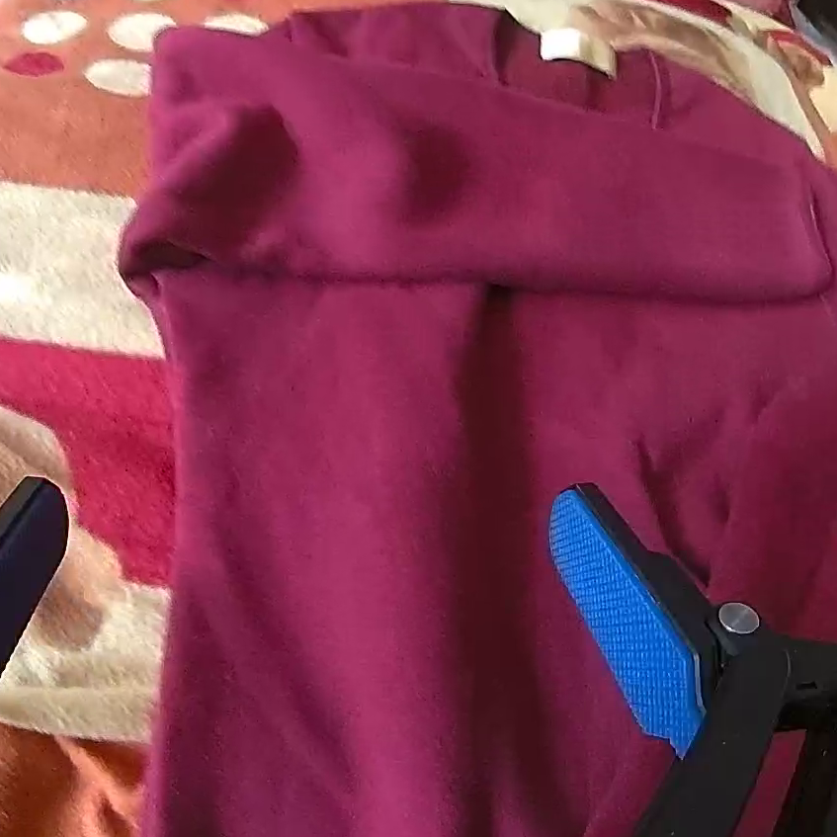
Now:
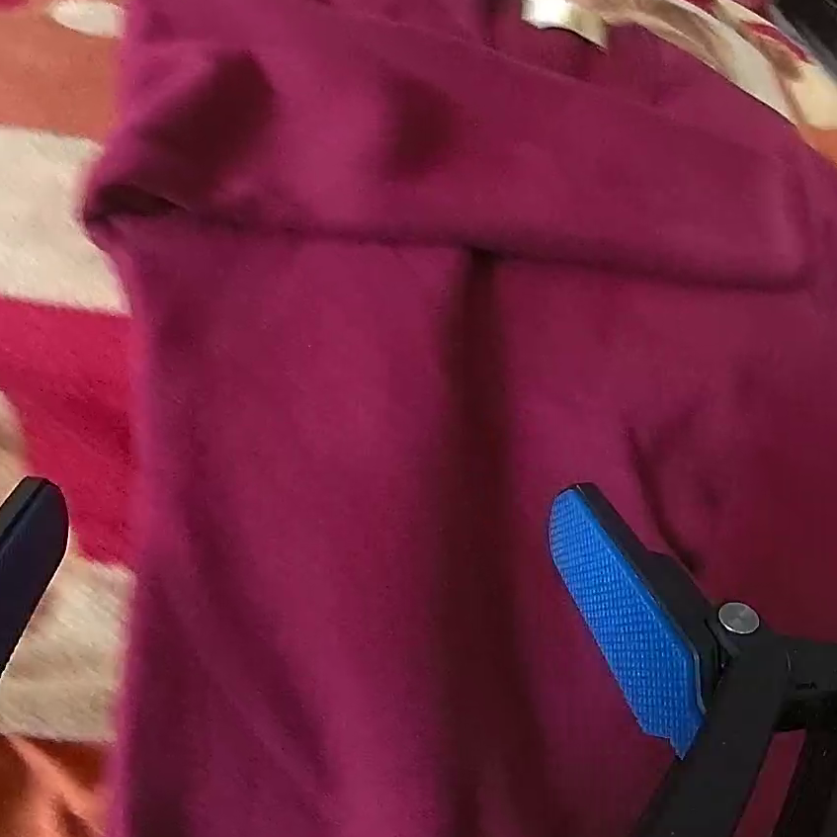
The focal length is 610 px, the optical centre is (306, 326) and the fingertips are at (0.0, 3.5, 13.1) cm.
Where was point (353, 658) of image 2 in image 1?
[373, 666]
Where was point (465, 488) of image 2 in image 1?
[479, 507]
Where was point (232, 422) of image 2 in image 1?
[263, 454]
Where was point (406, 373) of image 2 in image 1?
[424, 403]
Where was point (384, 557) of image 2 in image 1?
[402, 573]
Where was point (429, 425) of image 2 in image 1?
[445, 450]
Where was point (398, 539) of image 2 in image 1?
[415, 555]
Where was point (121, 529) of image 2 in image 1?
[163, 553]
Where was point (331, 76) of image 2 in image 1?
[349, 125]
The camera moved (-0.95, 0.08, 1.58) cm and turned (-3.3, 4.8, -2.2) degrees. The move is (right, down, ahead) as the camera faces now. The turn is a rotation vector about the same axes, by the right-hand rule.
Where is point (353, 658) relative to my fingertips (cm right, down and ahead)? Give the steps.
Same point in image 1: (373, 666)
Lens distortion: significant, but it mostly cancels in the depth
Corrected for the turn = (373, 666) rotated by (3.3, -4.8, 2.2) degrees = (308, 621)
Disparity in x = 308 - 353 = -45 px
Pixels from centre = 308 - 306 = 2 px
Depth = (focal length * move right - pixels from centre * move ahead) / disparity = (610 * (-0.95) - 2 * 1.58) / (-45) = (-579.5 - 3.16) / (-45) = -582.66 / (-45) = 12.9 cm
Right of the camera ~ 1.1 cm
Down from the camera ~ 7.8 cm
From the fingertips = (right, down, depth) - fingertips = (1.1, 7.8, 12.9) - (0.0, 3.5, 13.1) = (1.1, 4.3, -0.2) cm
Is that point where the fingertips would close? no
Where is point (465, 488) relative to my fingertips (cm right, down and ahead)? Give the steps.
Same point in image 1: (479, 507)
Lens distortion: small
Corrected for the turn = (479, 507) rotated by (3.3, -4.8, 2.2) degrees = (417, 472)
Disparity in x = 417 - 465 = -48 px
Pixels from centre = 417 - 306 = 111 px
Depth = (focal length * move right - pixels from centre * move ahead) / disparity = (610 * (-0.95) - 111 * 1.58) / (-48) = (-579.5 - 175.38) / (-48) = -754.88 / (-48) = 15.7 cm
Right of the camera ~ 4.3 cm
Down from the camera ~ 4.4 cm
From the fingertips = (right, down, depth) - fingertips = (4.3, 4.4, 15.7) - (0.0, 3.5, 13.1) = (4.3, 0.9, 2.6) cm
Is that point where the fingertips would close? no
